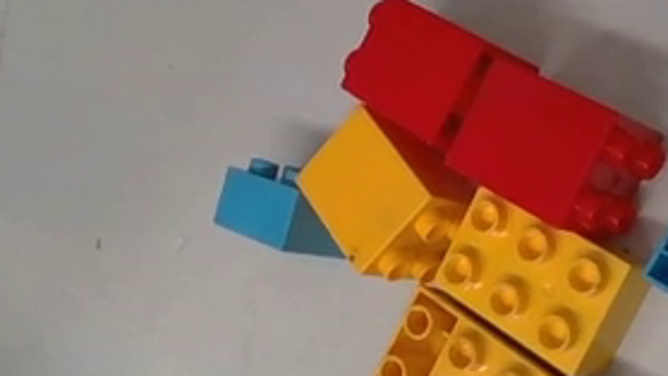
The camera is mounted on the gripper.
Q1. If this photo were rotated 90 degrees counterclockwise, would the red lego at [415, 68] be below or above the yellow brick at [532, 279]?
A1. below

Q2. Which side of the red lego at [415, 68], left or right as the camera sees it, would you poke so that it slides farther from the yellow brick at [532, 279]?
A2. right

